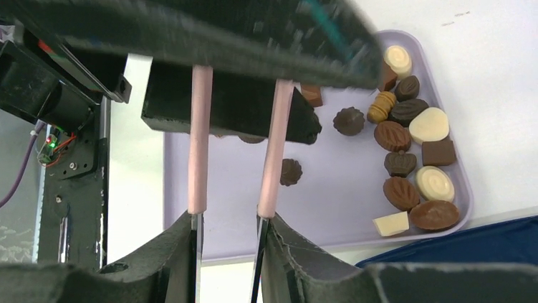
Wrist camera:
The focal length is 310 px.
Operator: Which way must you shift to be aligned with the lilac tray at pixel 329,206: left or right? Reply in plain English.
Robot: With the gripper as reference, the lilac tray at pixel 329,206 sits to the right.
Operator: Is the dark oval chocolate at pixel 407,87 on the gripper's right or left side? Reply in plain English.
Robot: To center on the dark oval chocolate at pixel 407,87, the arm must translate right.
Operator: fingertips to the lilac tray at pixel 329,206, forward component along the tool axis only? (Unit: centimetres) Round it. Reply in plain English.
Robot: For the fingertips to be even with the lilac tray at pixel 329,206, the arm must advance 9 centimeters.
Operator: How far does the hand have to reach forward to get level with the dark oval chocolate at pixel 407,87? (Unit: centimetres) Round it. Reply in plain English.
Robot: Counting only the direction the gripper points, the dark oval chocolate at pixel 407,87 is ahead of the jaw tips by 17 centimeters.
